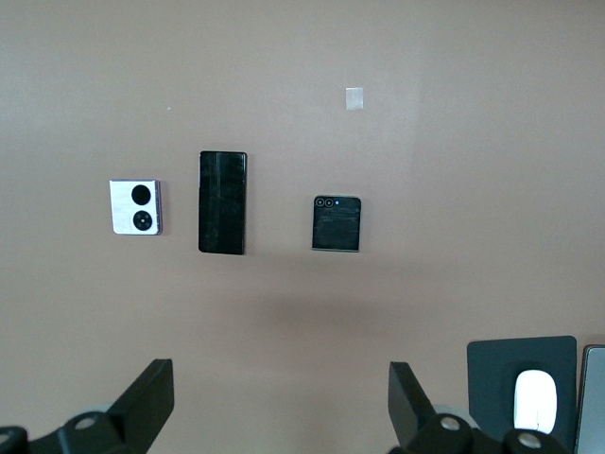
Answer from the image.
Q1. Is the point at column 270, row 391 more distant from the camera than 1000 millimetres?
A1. no

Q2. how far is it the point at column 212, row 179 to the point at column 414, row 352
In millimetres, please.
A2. The 3D distance between the point at column 212, row 179 and the point at column 414, row 352 comes to 415 millimetres.

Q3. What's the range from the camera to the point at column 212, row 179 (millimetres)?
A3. The picture puts the point at column 212, row 179 at a depth of 555 millimetres.

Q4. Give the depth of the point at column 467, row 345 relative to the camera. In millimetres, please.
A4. The point at column 467, row 345 is at a depth of 568 millimetres.

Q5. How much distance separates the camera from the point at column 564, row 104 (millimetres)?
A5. The camera sees the point at column 564, row 104 at a depth of 502 millimetres.

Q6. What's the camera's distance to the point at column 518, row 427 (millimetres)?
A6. The point at column 518, row 427 appears at a camera distance of 566 millimetres.

